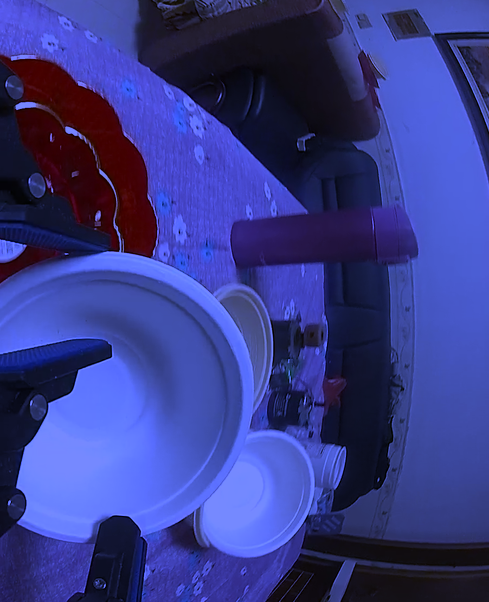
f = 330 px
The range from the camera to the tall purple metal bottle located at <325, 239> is 0.380 m.
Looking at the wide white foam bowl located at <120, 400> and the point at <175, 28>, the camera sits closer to the wide white foam bowl located at <120, 400>.
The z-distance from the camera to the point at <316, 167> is 1.543 m.
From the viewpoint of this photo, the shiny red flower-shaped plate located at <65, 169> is 0.197 m away.
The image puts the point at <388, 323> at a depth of 1.578 m.
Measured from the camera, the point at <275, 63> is 1.136 m away.
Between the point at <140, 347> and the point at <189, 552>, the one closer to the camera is the point at <140, 347>.
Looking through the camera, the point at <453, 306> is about 1.523 m away.
